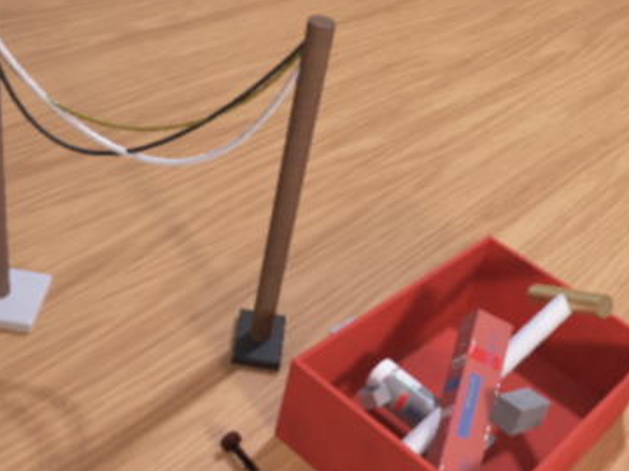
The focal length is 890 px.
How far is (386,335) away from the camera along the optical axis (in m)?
1.060

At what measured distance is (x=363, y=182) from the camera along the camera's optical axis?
4.695ft

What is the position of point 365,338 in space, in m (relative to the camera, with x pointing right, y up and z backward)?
(0.059, -0.119, -1.015)

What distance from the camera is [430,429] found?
920mm

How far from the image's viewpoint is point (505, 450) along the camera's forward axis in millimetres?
1021

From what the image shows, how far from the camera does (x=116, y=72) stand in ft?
5.129

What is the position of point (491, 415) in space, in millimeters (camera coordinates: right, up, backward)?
(185, -189, -914)

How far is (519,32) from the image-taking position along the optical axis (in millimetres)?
2062

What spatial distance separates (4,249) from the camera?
3.338ft

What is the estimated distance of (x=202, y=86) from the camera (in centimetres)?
158.1

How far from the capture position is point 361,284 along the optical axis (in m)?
1.224
